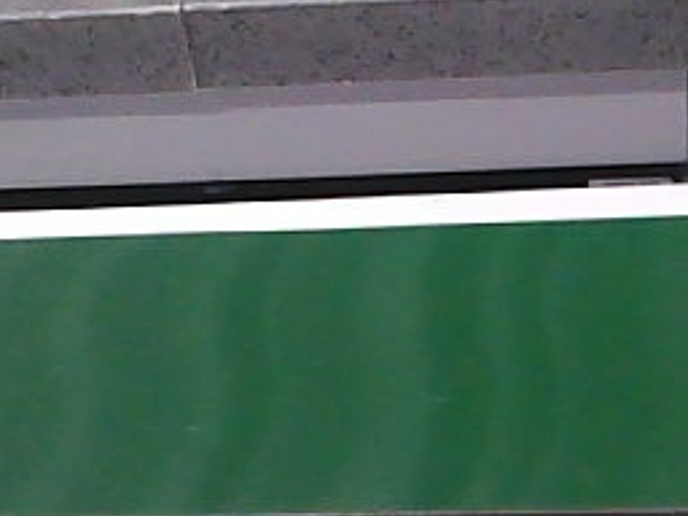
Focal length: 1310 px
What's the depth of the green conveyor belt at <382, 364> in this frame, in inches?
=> 13.8 inches
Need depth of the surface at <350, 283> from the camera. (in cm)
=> 39.4 centimetres
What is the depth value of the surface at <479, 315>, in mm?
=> 366 millimetres
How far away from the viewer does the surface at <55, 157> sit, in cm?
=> 64.5 centimetres
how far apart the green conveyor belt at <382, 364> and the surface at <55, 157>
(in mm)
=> 334 millimetres
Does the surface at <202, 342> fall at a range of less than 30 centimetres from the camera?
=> no
